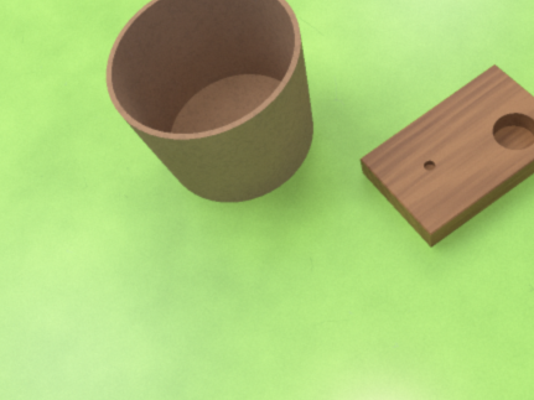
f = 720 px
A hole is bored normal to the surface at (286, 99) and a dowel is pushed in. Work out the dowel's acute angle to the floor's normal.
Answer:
~86°.
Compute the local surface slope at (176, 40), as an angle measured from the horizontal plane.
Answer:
~86°.
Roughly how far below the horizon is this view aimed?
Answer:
~60°.
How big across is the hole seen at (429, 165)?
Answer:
~0.5 cm.
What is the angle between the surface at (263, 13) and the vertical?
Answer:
~4°.
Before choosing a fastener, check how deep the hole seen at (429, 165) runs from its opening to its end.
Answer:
~0.3 cm.
